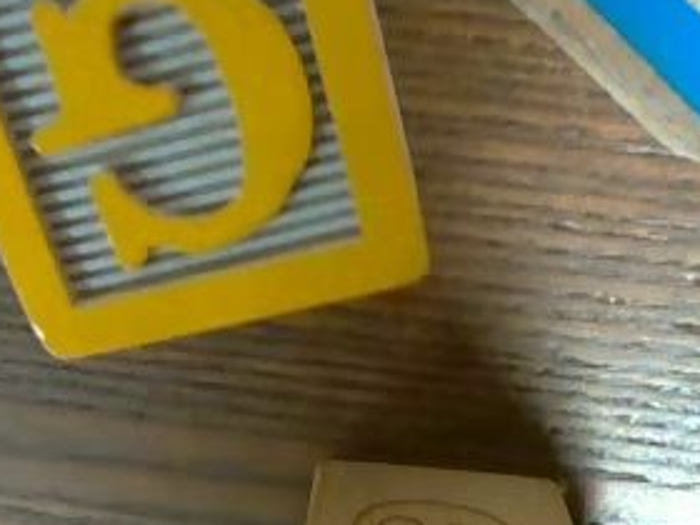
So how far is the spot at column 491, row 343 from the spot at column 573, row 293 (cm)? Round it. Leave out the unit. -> 1
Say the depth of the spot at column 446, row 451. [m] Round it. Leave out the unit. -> 0.10
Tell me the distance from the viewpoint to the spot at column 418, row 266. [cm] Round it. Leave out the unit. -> 6
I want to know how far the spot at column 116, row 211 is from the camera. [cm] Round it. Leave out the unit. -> 6
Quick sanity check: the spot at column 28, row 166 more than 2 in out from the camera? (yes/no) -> Yes.
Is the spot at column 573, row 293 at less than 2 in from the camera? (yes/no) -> No.
